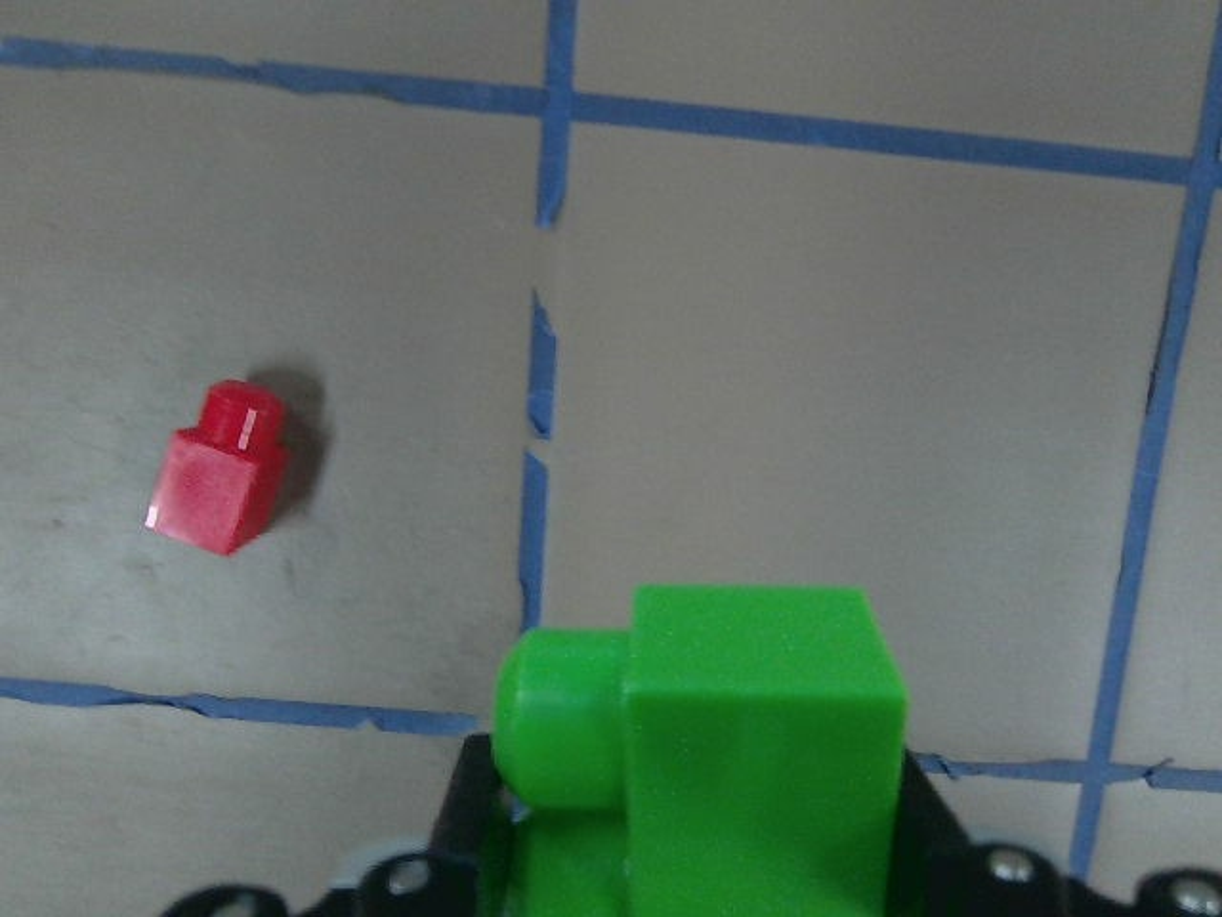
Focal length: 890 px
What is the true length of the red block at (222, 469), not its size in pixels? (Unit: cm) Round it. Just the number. 6
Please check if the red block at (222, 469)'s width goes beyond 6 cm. no
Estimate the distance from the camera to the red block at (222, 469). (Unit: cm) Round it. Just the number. 31
